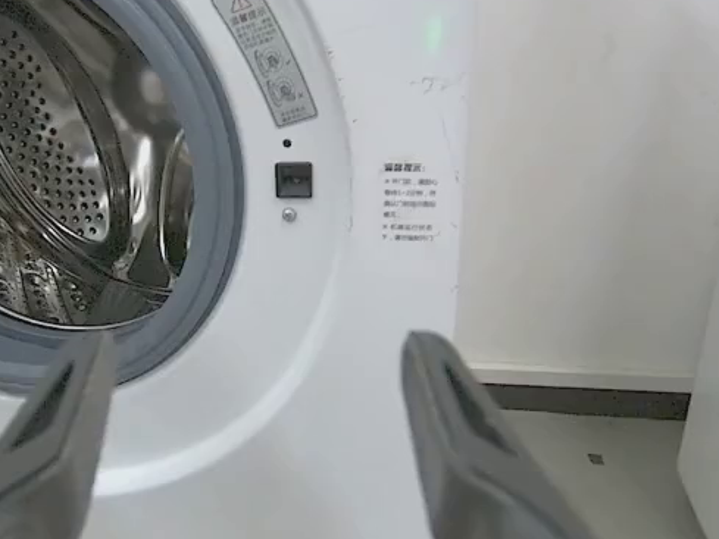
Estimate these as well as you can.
Q: How far back from the lens is point (553, 288)? Reply in plain English.
A: Estimated at 98.3 cm.
Q: How far back from the lens is point (169, 181)? Reply in plain English.
A: Estimated at 81.4 cm.
Q: How far back from the lens is point (665, 325)? Reply in plain English.
A: Estimated at 98.9 cm.
Q: How far back from the lens is point (222, 46)? Reply in plain English.
A: Estimated at 41.0 cm.
Q: How far back from the lens is point (266, 44)? Reply in plain English.
A: Estimated at 40.9 cm.
Q: How far back from the lens is point (134, 457)? Reply in plain English.
A: Estimated at 52.4 cm.
Q: Point (563, 306) — depth? Reply in plain English.
A: I'd estimate 99.1 cm.
